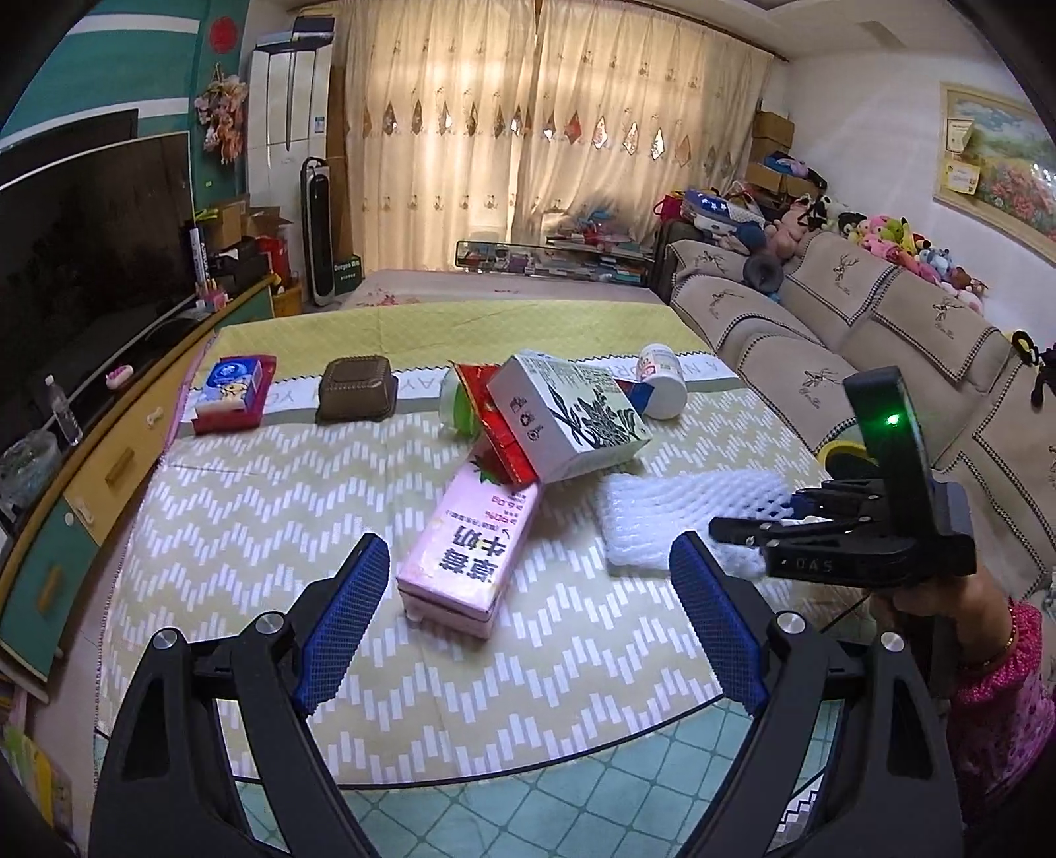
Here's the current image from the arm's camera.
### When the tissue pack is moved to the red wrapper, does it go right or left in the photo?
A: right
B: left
A

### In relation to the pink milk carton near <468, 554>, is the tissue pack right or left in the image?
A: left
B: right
A

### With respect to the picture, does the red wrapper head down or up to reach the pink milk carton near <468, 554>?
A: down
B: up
A

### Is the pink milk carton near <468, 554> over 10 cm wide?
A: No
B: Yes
A

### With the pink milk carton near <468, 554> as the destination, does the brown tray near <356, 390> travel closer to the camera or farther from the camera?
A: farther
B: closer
B

